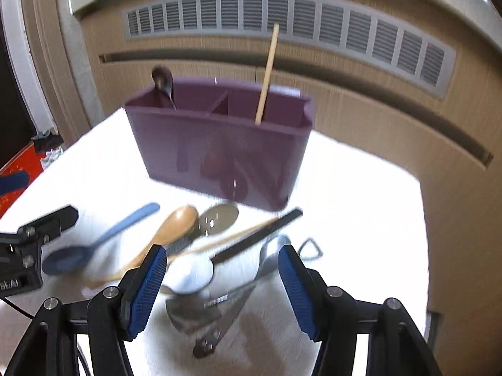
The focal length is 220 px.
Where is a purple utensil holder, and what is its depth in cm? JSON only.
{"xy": [223, 149], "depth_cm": 19.3}
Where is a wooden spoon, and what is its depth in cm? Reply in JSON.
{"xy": [169, 230], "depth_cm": 21.3}
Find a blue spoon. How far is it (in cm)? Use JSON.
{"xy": [126, 222], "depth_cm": 23.1}
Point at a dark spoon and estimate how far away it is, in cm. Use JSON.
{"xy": [163, 81], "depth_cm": 23.6}
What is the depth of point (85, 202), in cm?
25.2
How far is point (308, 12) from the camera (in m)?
0.196
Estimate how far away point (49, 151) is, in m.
1.210
